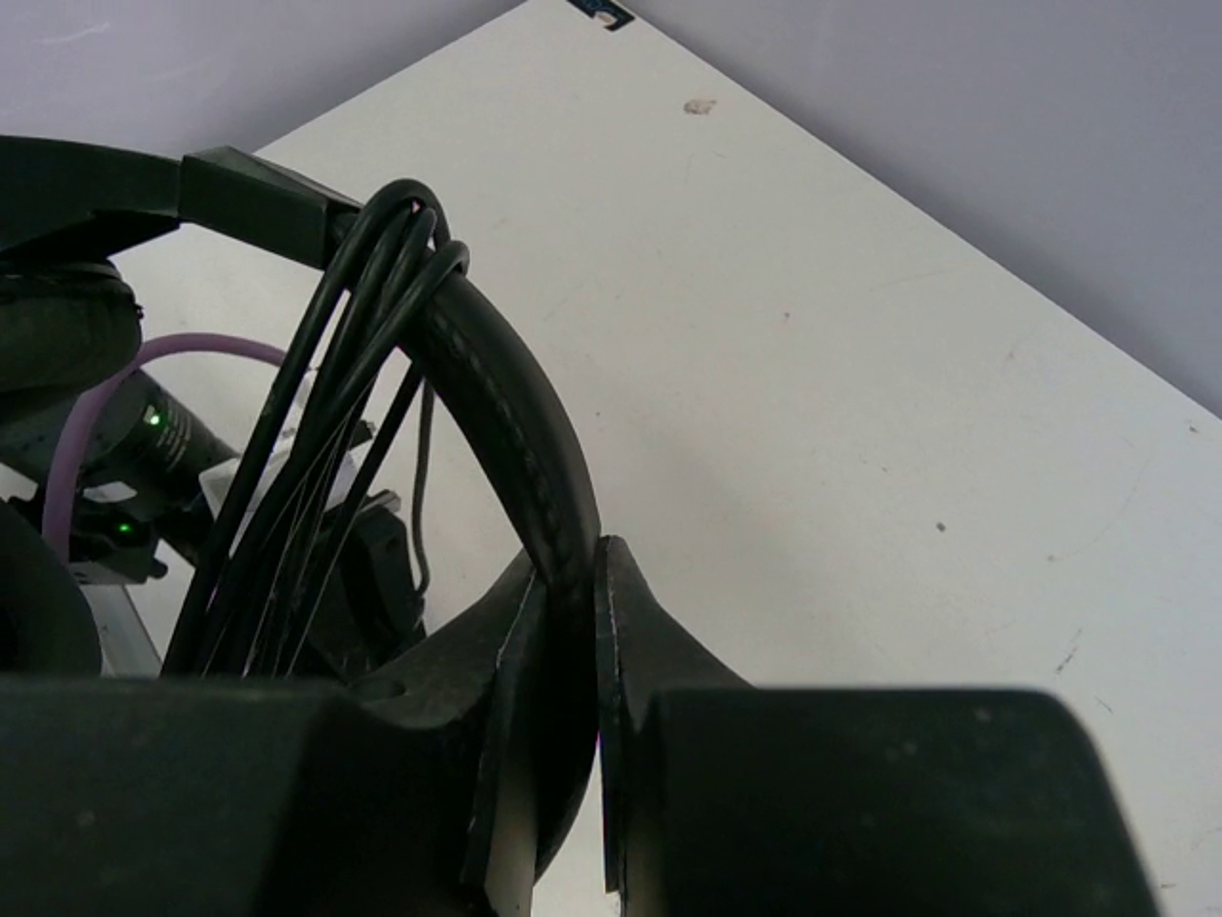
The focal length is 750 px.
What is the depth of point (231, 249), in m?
0.698
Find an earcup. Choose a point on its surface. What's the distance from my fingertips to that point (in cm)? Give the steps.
Where the fingertips would meet: pixel (579, 553), depth ≈ 14.9 cm
Earcup: pixel (69, 316), depth ≈ 12.3 cm
Ahead = object depth - fingertip depth = 12.3 - 14.9 = -2.6 cm
Right of the fingertips ≈ -8.4 cm
Down from the fingertips ≈ -4.2 cm
Straight-line distance = √(ahead² + right² + down²) = √((-2.6)² + (-8.4)² + (-4.2)²) = 9.7 cm
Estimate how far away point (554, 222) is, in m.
0.680
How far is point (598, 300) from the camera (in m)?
0.636
